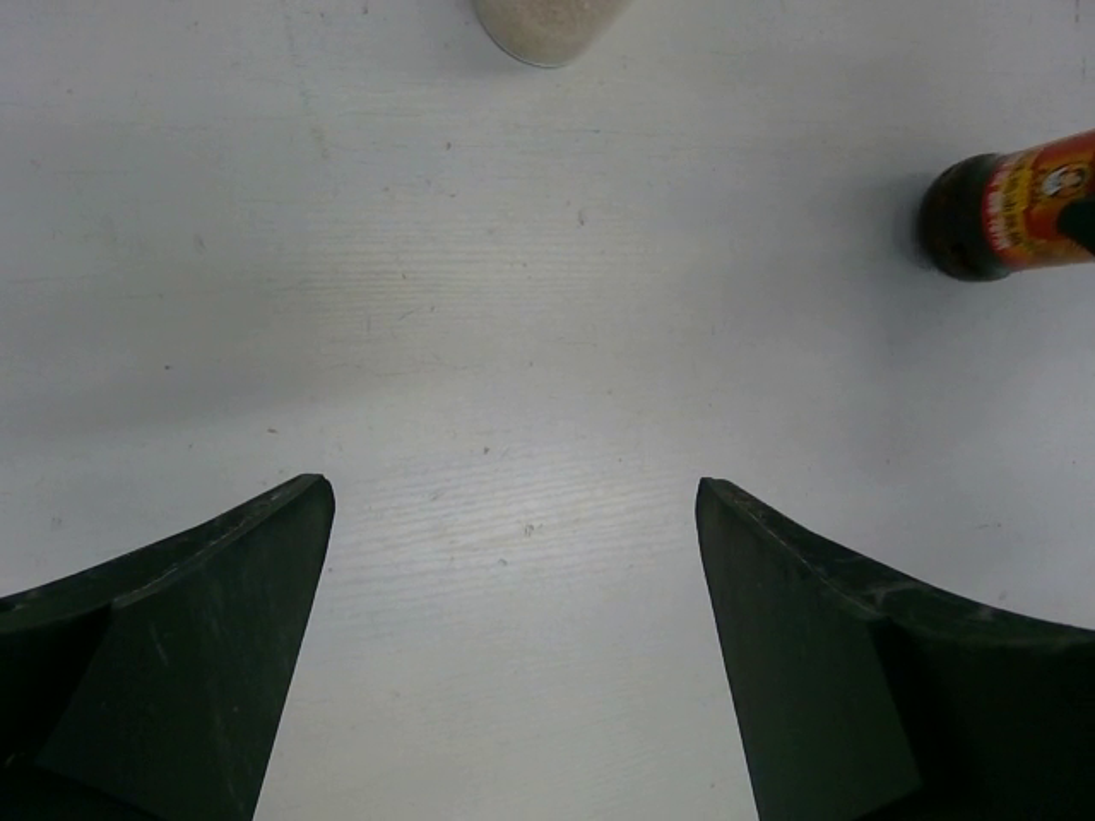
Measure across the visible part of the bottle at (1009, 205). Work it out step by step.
True size ≈ 5.8 cm
Opposite edges: (1000, 154), (1022, 268)
Size in the image = √((1022 - 1000)² + (268 - 154)²) = 116 px
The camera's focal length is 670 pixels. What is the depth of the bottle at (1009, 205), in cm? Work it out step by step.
Distance = focal length × true size / size in the image = 670 × 5.8 / 116 = 33.5 cm
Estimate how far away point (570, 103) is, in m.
0.312
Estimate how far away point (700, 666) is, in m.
0.366
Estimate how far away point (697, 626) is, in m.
0.363
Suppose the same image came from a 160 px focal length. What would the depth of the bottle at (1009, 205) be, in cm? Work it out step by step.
Distance = focal length × true size / size in the image = 160 × 5.8 / 116 = 8.0 cm
